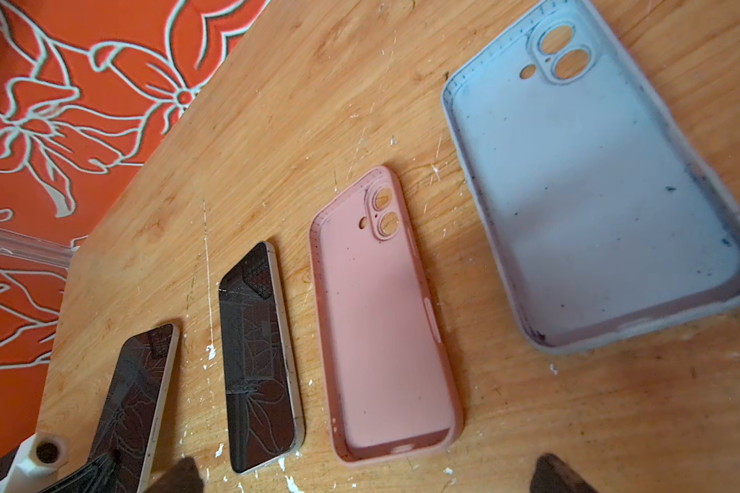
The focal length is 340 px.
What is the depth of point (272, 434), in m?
0.216
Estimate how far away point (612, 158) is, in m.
0.137
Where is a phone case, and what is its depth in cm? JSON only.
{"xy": [395, 408], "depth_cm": 17.4}
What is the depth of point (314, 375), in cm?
21.6
